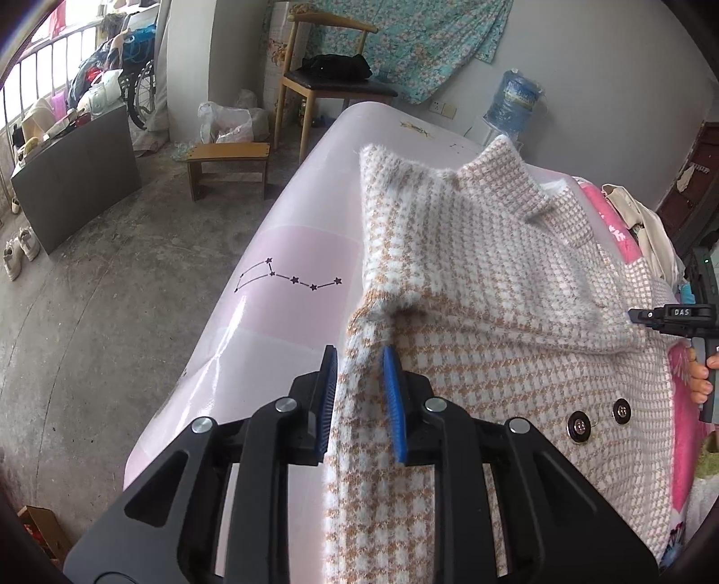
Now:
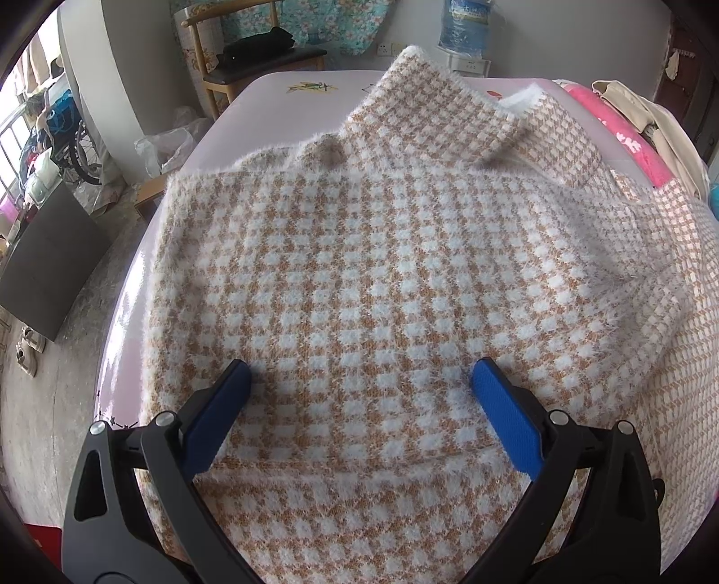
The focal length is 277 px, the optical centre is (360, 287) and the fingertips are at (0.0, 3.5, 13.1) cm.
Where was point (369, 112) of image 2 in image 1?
[477, 168]
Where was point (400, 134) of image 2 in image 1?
[491, 187]
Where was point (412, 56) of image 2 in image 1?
[503, 143]
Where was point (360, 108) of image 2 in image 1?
[473, 163]
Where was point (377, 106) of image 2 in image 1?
[482, 166]
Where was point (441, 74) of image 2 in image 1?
[516, 160]
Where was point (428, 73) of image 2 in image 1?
[509, 157]
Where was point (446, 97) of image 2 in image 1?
[516, 174]
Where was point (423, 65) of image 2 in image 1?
[508, 150]
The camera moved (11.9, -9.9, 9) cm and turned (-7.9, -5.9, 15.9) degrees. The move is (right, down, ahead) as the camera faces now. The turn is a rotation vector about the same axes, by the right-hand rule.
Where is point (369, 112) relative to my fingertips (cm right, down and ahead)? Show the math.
In image 1: (477, 168)
Lens distortion: too large to triangulate
Estimated depth ≈ 17.7 cm
Right of the camera ≈ 0.6 cm
Down from the camera ≈ -13.1 cm
Offset = (right, down, depth) − fingertips = (0.6, -13.1, 17.7) − (0.0, 3.5, 13.1) = (0.6, -16.6, 4.6) cm
Is that point where the fingertips would close? no
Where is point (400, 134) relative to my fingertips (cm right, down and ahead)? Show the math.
In image 1: (491, 187)
Lens distortion: too large to triangulate
Estimated depth ≈ 17.7 cm
Right of the camera ≈ 2.9 cm
Down from the camera ≈ -11.1 cm
Offset = (right, down, depth) − fingertips = (2.9, -11.1, 17.7) − (0.0, 3.5, 13.1) = (2.9, -14.6, 4.6) cm
Is that point where the fingertips would close? no
